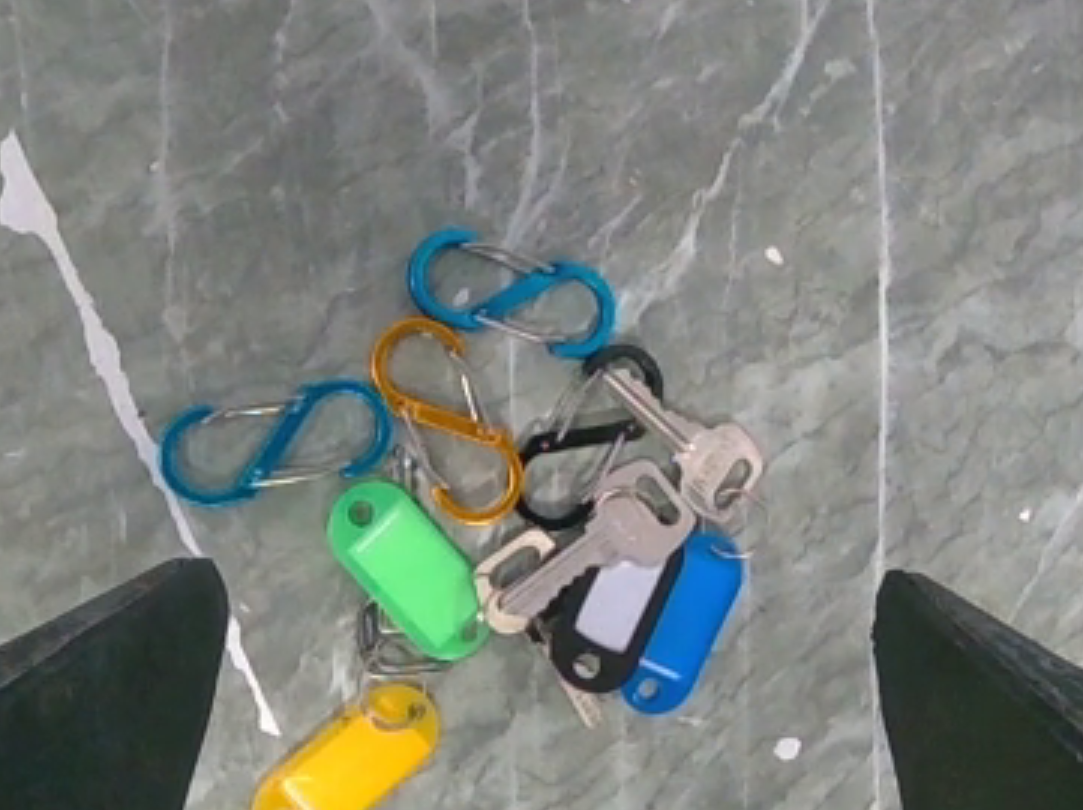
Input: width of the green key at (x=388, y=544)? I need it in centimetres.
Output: about 2.1 centimetres
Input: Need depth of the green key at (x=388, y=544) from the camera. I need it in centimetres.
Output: about 27.2 centimetres
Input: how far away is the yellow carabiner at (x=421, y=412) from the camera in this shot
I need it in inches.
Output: about 10.8 inches
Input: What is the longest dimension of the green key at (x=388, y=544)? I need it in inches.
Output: about 1.9 inches
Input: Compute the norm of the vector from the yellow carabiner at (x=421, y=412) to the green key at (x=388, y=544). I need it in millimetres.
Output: about 31 millimetres
